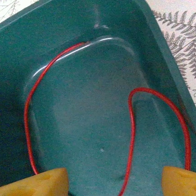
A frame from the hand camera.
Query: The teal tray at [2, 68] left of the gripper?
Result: yep
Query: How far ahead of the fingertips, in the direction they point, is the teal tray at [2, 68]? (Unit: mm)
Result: 100 millimeters
